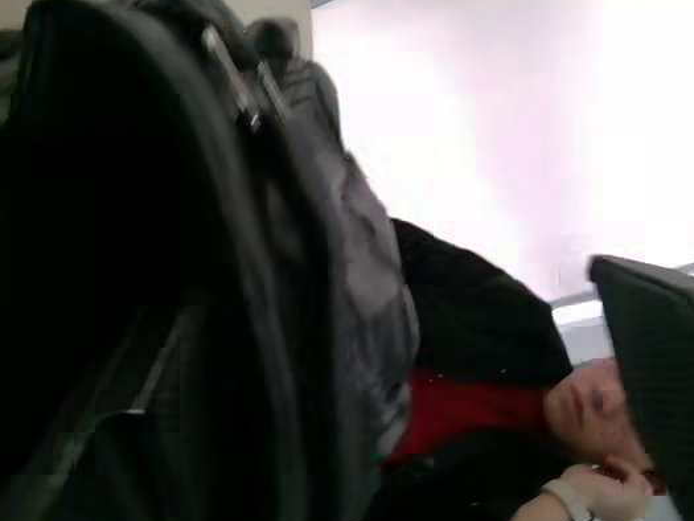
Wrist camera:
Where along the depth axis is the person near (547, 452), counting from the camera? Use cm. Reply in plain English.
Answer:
From the lens, the person near (547, 452) is about 86.0 centimetres away.
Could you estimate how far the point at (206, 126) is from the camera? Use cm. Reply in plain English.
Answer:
The point at (206, 126) appears at a camera distance of 7.0 centimetres.
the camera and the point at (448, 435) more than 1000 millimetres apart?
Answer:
no
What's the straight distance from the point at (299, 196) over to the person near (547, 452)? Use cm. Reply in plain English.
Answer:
Taking depth into account, the point at (299, 196) and the person near (547, 452) are 91.1 centimetres apart.
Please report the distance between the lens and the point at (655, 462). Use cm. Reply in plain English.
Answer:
The z-distance from the camera to the point at (655, 462) is 8.5 centimetres.
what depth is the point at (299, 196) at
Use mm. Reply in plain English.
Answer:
The depth of the point at (299, 196) is 77 millimetres.
